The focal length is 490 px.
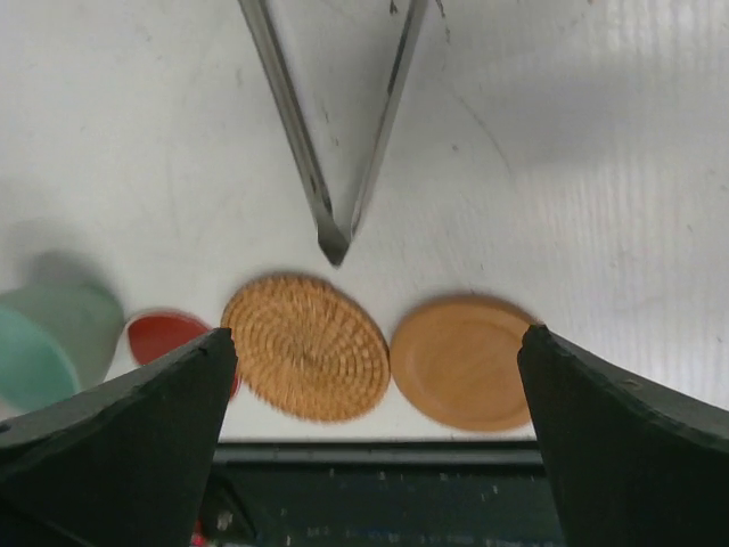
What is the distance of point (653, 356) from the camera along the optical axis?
0.751 ft

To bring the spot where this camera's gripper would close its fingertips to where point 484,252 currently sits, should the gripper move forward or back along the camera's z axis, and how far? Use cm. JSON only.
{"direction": "forward", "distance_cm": 8.1}

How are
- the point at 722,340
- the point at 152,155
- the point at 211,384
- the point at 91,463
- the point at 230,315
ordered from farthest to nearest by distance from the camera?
the point at 230,315 > the point at 152,155 > the point at 722,340 > the point at 211,384 > the point at 91,463

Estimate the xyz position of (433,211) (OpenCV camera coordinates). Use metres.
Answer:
(0.032, -0.029, 0.228)

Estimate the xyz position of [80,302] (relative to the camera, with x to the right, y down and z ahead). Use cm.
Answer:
(-17.3, 1.8, 30.4)

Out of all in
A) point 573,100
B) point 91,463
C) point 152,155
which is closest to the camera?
point 91,463

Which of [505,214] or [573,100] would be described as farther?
[505,214]

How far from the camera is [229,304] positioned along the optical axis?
290 millimetres

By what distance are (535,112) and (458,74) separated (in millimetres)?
34

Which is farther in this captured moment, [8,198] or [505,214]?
[8,198]

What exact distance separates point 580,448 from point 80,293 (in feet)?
1.006

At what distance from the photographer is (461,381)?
26.5cm

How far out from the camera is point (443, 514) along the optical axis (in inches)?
13.31

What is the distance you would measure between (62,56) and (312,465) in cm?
29.5

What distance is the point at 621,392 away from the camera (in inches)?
3.59

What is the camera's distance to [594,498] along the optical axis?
9.7cm

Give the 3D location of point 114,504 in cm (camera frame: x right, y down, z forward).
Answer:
(-4.2, 3.9, 8.3)

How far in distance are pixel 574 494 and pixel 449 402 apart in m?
0.169

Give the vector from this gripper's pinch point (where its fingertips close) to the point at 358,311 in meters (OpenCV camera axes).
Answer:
(-0.007, 0.002, 0.117)

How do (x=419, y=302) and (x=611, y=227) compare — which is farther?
(x=419, y=302)

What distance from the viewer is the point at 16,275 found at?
34.8 cm

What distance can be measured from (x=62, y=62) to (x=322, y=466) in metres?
0.294

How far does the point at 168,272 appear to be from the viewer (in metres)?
0.302

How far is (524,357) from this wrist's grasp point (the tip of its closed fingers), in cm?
4.5

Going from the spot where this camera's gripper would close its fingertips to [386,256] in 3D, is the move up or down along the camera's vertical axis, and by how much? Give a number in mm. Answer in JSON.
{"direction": "up", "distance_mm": 27}

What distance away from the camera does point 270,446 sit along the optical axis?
36.4cm

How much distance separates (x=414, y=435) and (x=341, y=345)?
0.079m
